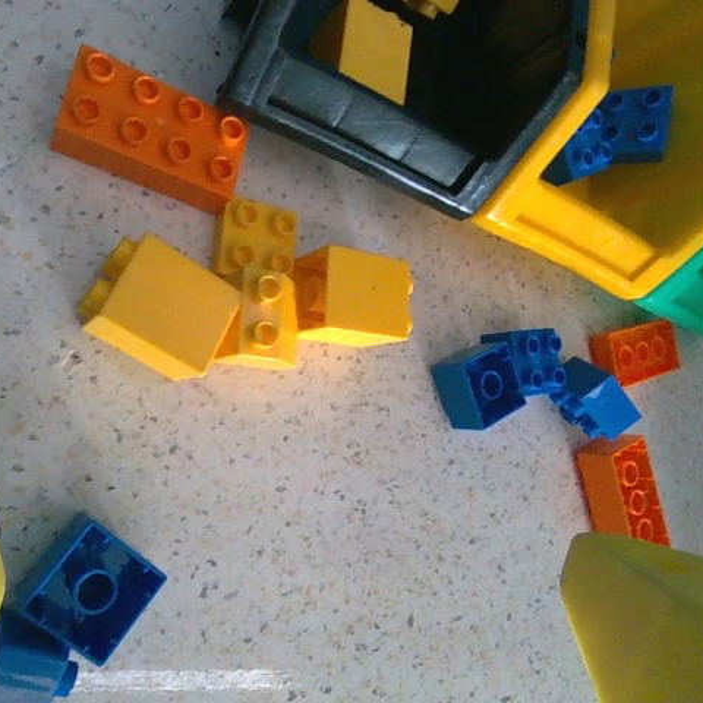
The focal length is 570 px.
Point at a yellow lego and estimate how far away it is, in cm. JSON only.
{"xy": [157, 306], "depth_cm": 17.8}
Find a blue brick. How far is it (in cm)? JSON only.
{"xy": [592, 402], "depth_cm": 27.5}
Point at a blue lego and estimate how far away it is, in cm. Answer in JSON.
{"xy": [88, 586], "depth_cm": 17.6}
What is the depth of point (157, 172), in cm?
19.8
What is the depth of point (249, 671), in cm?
21.4
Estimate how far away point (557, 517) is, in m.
0.299
